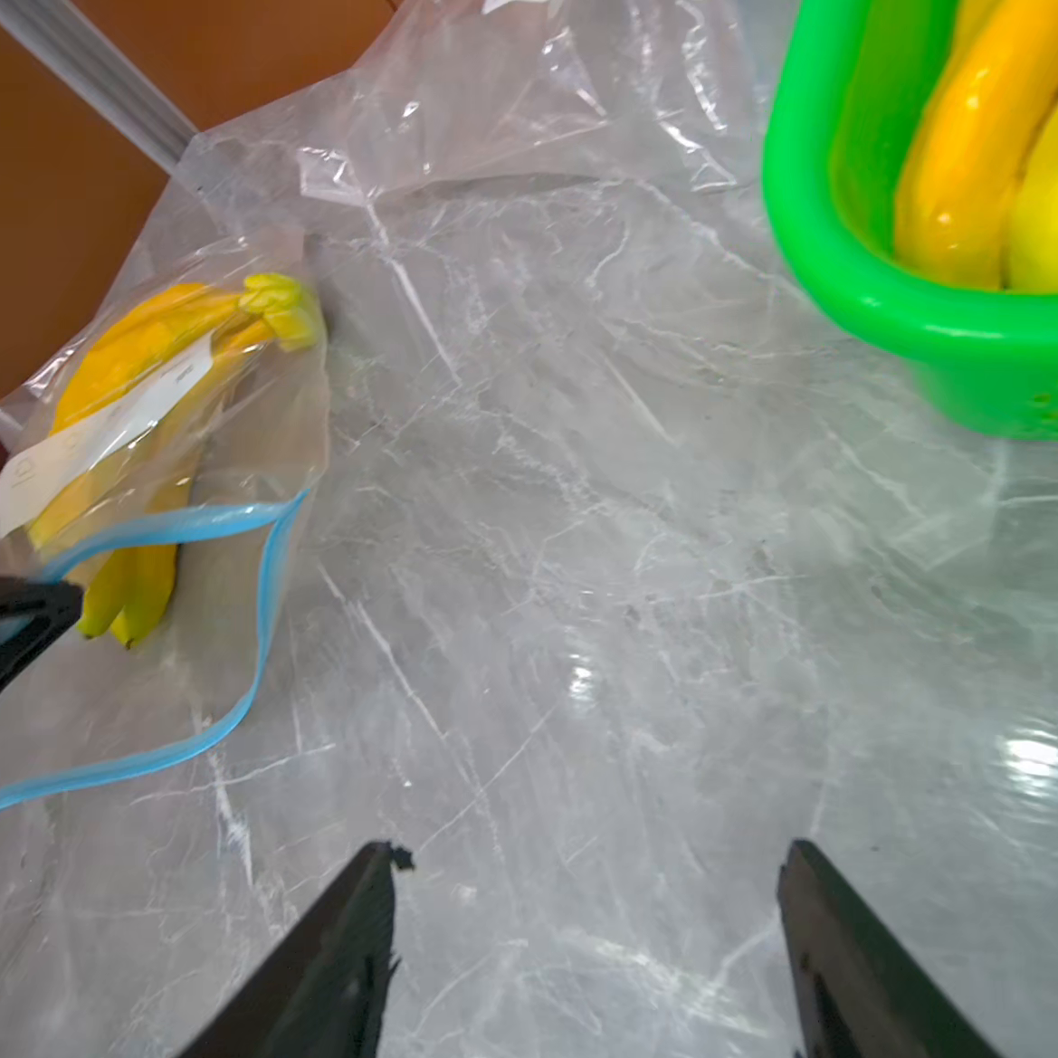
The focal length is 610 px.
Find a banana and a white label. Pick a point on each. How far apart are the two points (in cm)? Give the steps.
Banana: pixel (996, 89), depth ≈ 17.2 cm
White label: pixel (37, 473), depth ≈ 33.7 cm
Offset in the image plane ≈ 43.0 cm
Depth offset = 33.7 − 17.2 = 16.5 cm
Distance = √(offset in the image plane² + depth offset²) = √(43.0² + 16.5²) = 46.1 cm
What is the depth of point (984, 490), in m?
0.193
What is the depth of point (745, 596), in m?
0.214
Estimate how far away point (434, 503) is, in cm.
29.7
